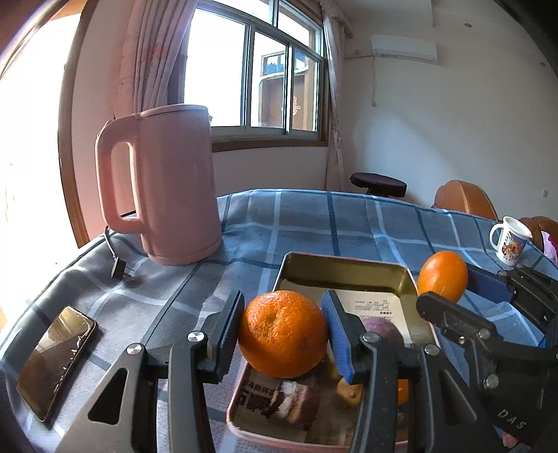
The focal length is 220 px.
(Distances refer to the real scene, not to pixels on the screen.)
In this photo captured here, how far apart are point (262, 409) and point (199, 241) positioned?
243 millimetres

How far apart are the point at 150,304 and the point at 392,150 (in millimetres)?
2666

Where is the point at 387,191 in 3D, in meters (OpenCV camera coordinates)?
(1.058, -0.481, 1.906)

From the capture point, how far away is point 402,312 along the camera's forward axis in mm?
212

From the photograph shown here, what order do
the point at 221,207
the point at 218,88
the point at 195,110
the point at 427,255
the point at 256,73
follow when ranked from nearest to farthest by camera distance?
1. the point at 195,110
2. the point at 427,255
3. the point at 221,207
4. the point at 218,88
5. the point at 256,73

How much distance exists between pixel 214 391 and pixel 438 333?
0.23m

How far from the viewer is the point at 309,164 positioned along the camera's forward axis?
2073mm

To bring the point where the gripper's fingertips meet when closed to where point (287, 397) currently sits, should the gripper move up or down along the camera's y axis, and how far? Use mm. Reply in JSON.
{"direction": "down", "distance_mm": 63}

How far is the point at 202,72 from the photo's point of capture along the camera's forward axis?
903 mm

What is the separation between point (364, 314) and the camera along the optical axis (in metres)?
0.22

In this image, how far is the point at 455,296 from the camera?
0.09 metres

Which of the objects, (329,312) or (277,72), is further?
(277,72)

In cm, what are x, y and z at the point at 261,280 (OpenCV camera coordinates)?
(-2.5, 5.1, 26.8)

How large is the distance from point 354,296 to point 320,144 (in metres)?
2.22

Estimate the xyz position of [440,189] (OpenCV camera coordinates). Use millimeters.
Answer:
(1549, -495, 1620)

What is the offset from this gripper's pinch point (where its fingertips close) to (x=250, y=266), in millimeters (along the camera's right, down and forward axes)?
(-42, 1, 162)

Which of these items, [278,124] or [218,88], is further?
[278,124]

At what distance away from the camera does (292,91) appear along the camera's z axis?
5.125ft

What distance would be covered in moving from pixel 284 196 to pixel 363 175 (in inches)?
79.91

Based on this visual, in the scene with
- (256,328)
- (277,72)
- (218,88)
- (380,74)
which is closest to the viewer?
(256,328)

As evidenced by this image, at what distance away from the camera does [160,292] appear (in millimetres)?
229

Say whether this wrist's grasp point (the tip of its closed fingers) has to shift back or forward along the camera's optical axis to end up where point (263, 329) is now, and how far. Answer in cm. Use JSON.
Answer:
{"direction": "back", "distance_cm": 4.0}

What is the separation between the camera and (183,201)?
0.894ft

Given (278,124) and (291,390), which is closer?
(291,390)

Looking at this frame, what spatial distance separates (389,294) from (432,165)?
2.47 m

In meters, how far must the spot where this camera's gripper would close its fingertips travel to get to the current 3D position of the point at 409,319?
0.17

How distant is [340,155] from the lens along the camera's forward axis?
2328 mm
